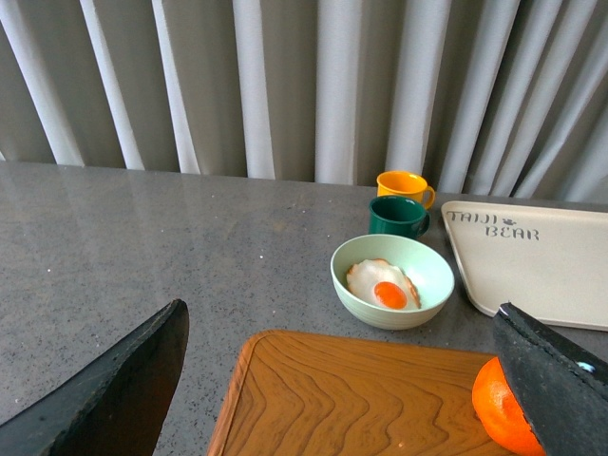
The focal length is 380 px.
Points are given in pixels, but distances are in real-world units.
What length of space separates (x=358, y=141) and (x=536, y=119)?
27.9cm

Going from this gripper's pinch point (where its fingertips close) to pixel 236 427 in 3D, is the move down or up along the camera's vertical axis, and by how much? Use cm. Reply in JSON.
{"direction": "down", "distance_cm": 13.2}

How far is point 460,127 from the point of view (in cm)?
62.5

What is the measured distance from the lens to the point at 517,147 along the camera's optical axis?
0.624 metres

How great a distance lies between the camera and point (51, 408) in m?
0.062

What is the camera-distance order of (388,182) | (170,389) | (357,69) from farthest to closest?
(388,182), (357,69), (170,389)

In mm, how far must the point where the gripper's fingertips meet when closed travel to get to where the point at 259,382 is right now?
258

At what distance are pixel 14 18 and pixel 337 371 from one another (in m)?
0.711

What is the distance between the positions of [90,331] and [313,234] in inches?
12.01

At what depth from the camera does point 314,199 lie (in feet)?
2.132

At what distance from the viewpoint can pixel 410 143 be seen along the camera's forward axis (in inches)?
25.26

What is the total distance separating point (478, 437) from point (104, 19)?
0.715 metres

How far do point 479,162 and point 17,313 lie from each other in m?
0.706

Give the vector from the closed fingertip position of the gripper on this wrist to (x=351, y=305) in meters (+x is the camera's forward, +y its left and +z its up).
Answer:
(0.274, -0.038, -0.050)

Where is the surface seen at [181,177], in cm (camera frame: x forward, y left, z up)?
(71.7, 23.0, 10.7)

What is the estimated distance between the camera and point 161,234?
551 millimetres

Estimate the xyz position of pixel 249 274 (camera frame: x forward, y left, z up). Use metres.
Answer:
(0.476, 0.068, -0.051)

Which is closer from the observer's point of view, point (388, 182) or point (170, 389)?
point (170, 389)

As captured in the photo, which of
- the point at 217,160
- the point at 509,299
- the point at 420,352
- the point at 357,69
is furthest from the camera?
the point at 217,160

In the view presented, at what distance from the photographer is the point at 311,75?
62.6 centimetres

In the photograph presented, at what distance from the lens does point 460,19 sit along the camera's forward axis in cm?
55.6

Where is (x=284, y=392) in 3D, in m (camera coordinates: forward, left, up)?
(0.324, 0.016, -0.136)

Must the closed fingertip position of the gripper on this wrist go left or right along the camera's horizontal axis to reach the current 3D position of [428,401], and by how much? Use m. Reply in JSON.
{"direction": "right", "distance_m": 0.097}

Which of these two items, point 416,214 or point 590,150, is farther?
point 590,150

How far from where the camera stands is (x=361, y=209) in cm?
62.1

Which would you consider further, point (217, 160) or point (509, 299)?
point (217, 160)

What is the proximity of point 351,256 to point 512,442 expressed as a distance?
0.234 meters
